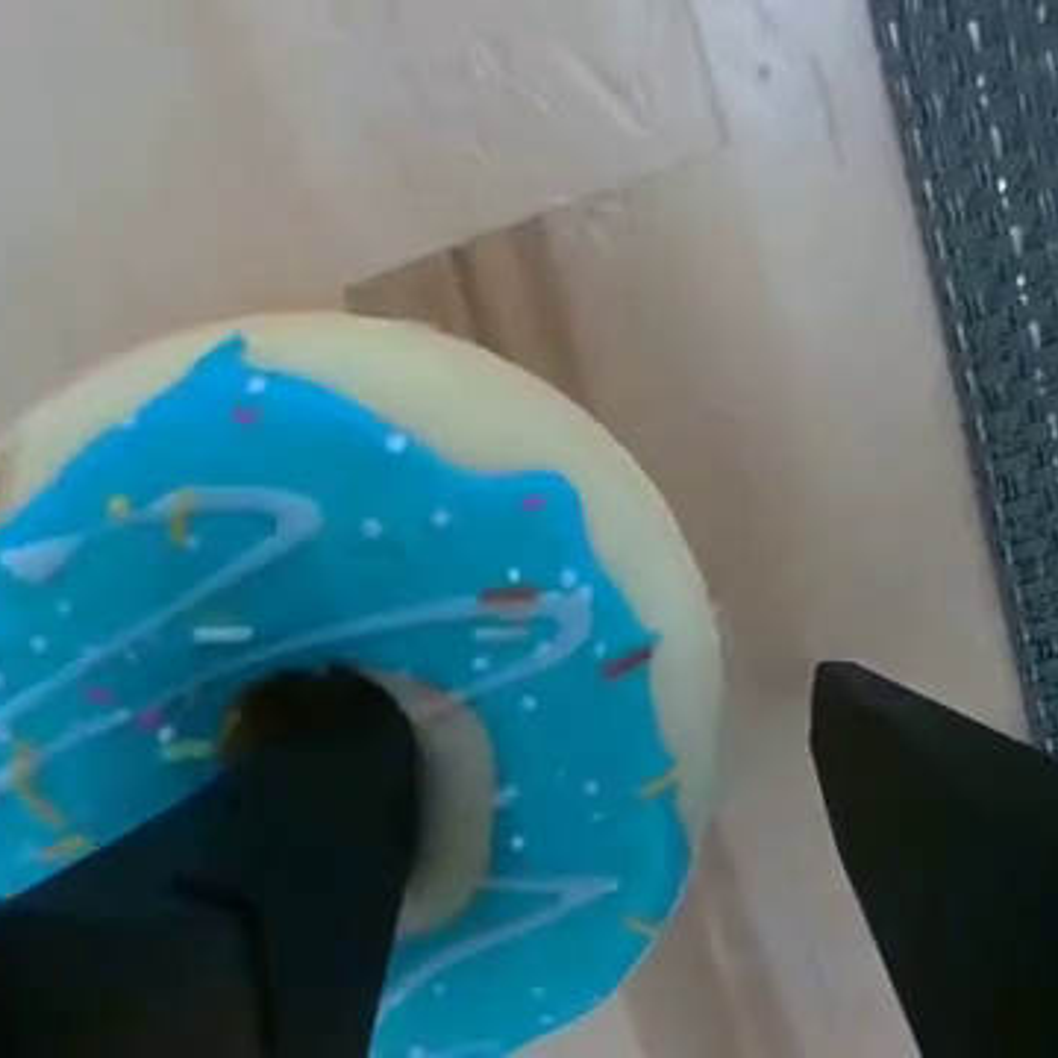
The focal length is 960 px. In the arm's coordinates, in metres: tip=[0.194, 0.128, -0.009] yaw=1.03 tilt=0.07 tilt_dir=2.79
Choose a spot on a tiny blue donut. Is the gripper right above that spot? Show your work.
Tiny blue donut: at (251, 524)
Spot straight below the gripper: (621, 699)
Gap right in the image ~ -0.033 m
Gap up in the image ~ 0.027 m
Image right, in the arm's axes = (cos(yaw), sin(yaw)) = (cos(1.03), sin(1.03)) = (0.515, 0.857)
Image up, in the arm's axes = (-sin(yaw), cos(yaw)) = (-0.857, 0.515)
Move = gap right * image right + gap up * image up = -0.033 * (0.515, 0.857) + 0.027 * (-0.857, 0.515) = (-0.040, -0.014) m
New position = tip + move = (0.194, 0.128) + (-0.040, -0.014) = (0.154, 0.114) m
Distance to move = sqrt((-0.040)**2 + (-0.014)**2) = 0.042 m
Lined up (within 0.02 m)? 0.042 >= 0.02, so no
